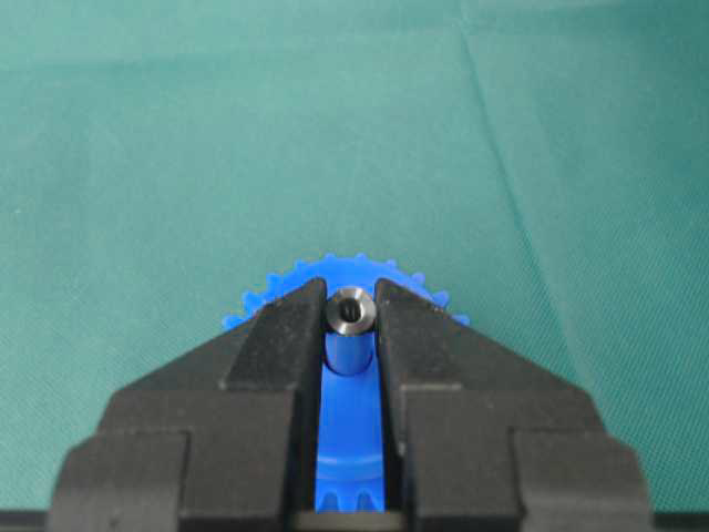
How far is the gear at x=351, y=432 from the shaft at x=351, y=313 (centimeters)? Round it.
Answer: approx. 4 centimetres
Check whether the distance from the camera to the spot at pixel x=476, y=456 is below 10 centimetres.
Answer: yes
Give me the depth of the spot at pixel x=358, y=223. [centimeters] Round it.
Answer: approx. 27 centimetres
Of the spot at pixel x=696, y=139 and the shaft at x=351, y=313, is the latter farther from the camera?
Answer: no
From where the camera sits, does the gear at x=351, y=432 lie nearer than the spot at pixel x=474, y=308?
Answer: yes
